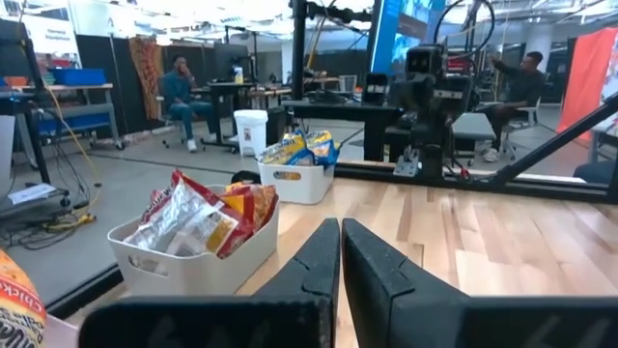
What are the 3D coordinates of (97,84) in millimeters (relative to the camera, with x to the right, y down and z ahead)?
(-3029, -1302, 4369)

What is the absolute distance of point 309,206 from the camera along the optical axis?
626 millimetres

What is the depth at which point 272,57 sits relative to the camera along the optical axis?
530.3 cm

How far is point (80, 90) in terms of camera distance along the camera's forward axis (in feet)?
14.80

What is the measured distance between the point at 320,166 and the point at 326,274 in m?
0.56

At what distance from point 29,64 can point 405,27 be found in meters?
2.91

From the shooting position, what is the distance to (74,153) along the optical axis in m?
4.44

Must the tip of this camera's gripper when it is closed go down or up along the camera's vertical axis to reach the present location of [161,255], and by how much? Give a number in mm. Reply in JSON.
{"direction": "down", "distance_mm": 59}

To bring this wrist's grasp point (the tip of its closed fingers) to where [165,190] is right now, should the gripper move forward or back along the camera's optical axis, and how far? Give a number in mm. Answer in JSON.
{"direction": "forward", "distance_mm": 251}

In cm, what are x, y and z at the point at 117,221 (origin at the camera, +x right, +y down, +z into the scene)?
(-155.8, 35.9, 248.7)

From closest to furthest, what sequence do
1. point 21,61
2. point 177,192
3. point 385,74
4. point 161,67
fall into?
1. point 177,192
2. point 385,74
3. point 21,61
4. point 161,67

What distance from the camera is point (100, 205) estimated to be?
2.81 m

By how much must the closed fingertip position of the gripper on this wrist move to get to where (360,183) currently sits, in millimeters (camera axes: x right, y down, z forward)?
(107, -4, 645)

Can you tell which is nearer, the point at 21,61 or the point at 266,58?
the point at 21,61

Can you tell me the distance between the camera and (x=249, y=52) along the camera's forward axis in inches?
204.74

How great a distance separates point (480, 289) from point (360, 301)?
0.37 m

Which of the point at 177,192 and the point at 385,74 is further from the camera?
the point at 385,74

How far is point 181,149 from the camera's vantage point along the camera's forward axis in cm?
475.2

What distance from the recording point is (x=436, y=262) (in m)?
0.43

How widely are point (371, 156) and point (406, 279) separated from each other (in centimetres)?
113.1

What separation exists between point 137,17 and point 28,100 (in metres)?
3.58

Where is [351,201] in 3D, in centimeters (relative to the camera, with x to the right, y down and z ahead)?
(8.3, 5.1, 64.9)

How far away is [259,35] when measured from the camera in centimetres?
522.9

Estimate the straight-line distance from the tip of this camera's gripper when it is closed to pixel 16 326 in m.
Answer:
0.23

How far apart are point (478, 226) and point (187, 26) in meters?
6.02

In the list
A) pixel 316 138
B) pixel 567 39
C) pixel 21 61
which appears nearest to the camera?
pixel 316 138

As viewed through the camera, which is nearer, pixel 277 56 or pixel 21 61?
pixel 21 61
